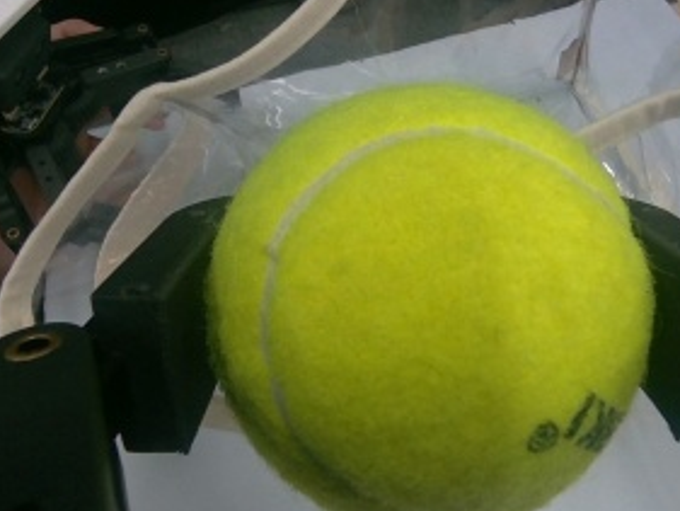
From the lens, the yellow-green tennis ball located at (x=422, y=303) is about 0.048m away.
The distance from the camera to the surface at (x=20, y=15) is 0.236m.
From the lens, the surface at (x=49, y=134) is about 0.269m away.
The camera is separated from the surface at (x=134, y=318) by 0.070m.
